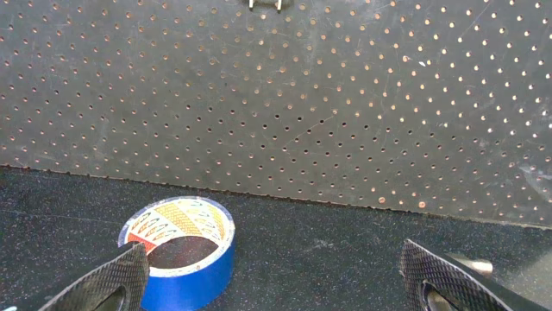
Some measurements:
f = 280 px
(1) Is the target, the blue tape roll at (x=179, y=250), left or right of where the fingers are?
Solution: Left.
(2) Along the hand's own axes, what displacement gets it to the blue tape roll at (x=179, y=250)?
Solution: 96 mm to the left / 137 mm down / 126 mm forward.
